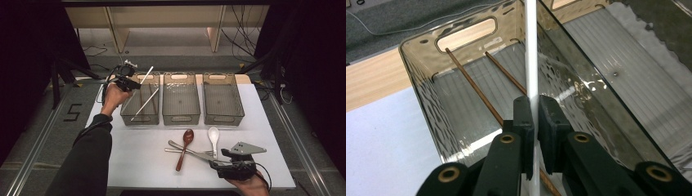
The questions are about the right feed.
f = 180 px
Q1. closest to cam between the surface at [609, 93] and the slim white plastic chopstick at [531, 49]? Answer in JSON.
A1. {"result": "slim white plastic chopstick at [531, 49]"}

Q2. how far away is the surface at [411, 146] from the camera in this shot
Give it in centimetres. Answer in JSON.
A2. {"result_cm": 22.6}

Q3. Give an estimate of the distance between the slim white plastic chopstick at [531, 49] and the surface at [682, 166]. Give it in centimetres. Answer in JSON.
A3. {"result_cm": 26.4}

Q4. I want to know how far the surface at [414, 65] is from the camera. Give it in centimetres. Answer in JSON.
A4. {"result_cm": 21.8}

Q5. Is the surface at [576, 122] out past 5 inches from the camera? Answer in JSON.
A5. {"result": true}

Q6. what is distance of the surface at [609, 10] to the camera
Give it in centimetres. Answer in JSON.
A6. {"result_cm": 31.4}

